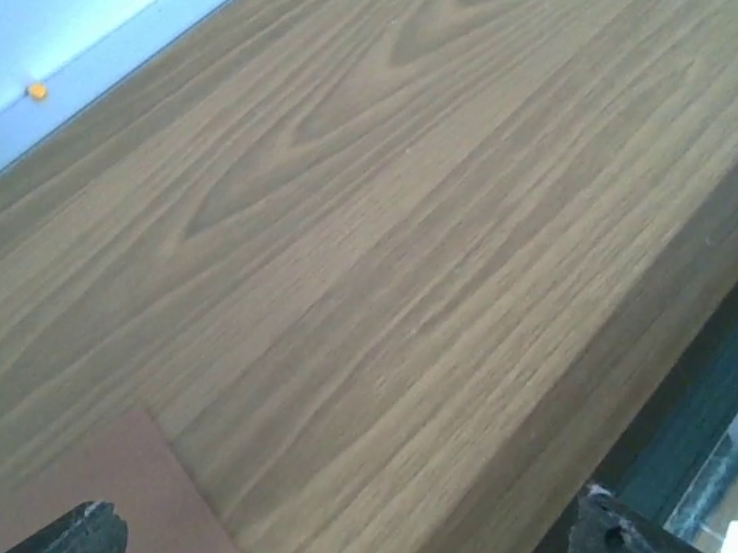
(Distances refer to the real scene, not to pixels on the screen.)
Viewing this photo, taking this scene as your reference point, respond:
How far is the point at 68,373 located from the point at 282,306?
2.51 inches

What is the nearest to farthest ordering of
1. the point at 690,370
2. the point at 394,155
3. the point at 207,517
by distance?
1. the point at 207,517
2. the point at 690,370
3. the point at 394,155

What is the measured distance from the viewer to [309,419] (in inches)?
6.56

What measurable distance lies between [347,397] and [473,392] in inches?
1.40

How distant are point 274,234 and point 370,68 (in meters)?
0.07

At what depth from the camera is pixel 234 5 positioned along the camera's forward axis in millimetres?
224

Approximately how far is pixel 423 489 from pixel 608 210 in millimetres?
104

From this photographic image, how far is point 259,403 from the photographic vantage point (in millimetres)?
168

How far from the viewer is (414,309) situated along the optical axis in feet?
0.59

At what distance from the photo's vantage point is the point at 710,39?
0.23 m

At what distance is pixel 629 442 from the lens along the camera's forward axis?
6.62 inches

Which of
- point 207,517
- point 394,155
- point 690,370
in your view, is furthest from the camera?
point 394,155

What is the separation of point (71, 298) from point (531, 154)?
15.0 cm

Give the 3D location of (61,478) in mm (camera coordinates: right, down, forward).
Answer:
(-82, 54, 157)

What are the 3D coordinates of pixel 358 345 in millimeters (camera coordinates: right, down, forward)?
(-3, 20, 176)

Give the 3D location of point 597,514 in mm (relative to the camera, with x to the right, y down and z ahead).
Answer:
(33, 34, 87)

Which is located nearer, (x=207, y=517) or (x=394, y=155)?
(x=207, y=517)

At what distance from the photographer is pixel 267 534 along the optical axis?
154mm

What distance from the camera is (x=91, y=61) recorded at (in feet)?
0.70

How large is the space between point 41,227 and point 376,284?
105 millimetres

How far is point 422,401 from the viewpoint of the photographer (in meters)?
0.17

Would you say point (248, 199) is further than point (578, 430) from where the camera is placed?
Yes

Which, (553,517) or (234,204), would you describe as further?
(234,204)
